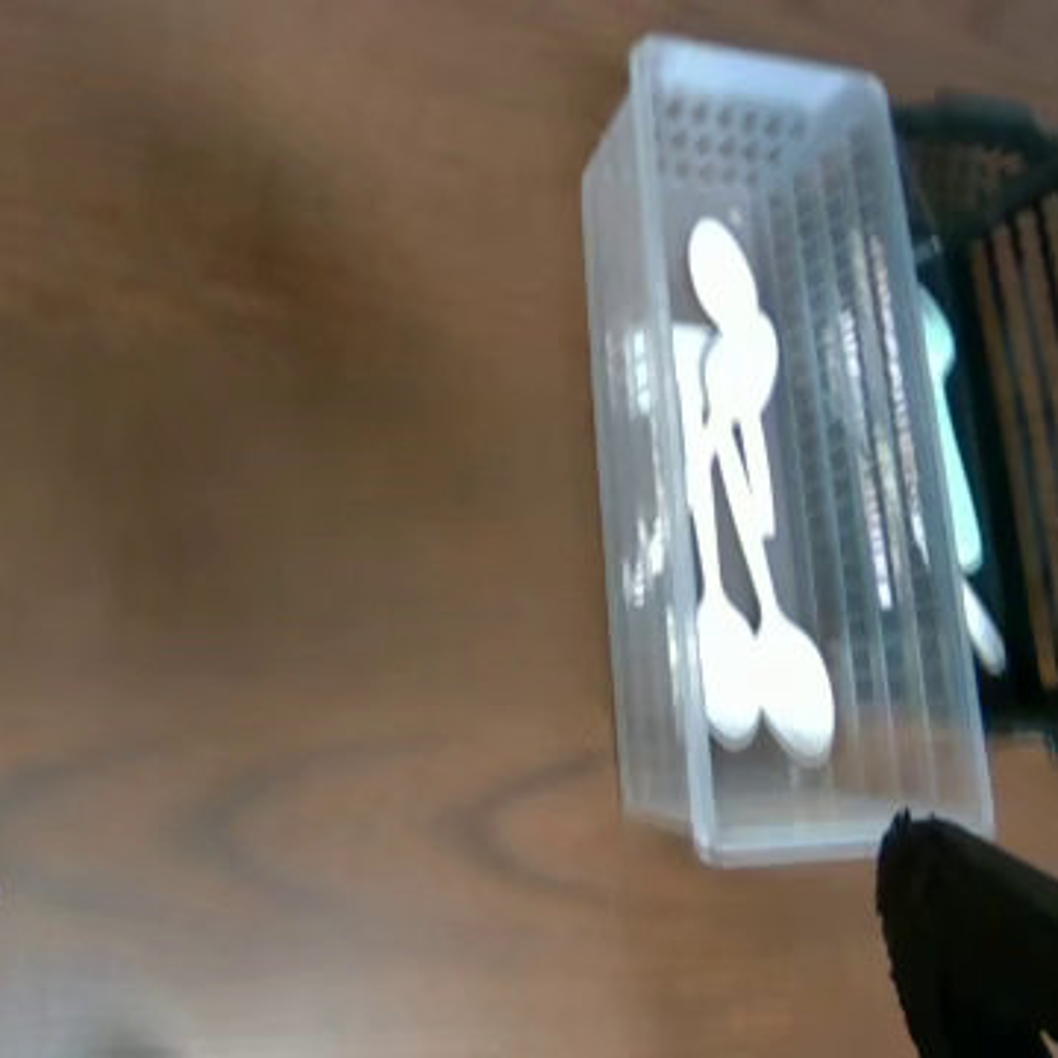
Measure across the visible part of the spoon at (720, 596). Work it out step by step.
Real span ≈ 20.9 cm
Opposite edges: (698, 329), (733, 747)
Span in the image = √((733 − 698)² + (747 − 329)²) = 419 px
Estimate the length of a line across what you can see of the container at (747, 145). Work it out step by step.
Real span ≈ 14.1 cm
Opposite edges: (600, 467), (932, 424)
Span in the image = √((932 − 600)² + (467 − 424)²) = 335 px
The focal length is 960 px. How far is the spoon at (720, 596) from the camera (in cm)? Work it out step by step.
Depth = focal length × real span ÷ span in the image = 960 × 20.9 ÷ 419 = 47.9 cm
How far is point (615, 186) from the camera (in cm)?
43.3
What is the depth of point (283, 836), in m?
0.39
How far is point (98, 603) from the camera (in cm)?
38.9
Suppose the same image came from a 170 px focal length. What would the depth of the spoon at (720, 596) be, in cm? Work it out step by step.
Depth = focal length × real span ÷ span in the image = 170 × 20.9 ÷ 419 = 8.5 cm
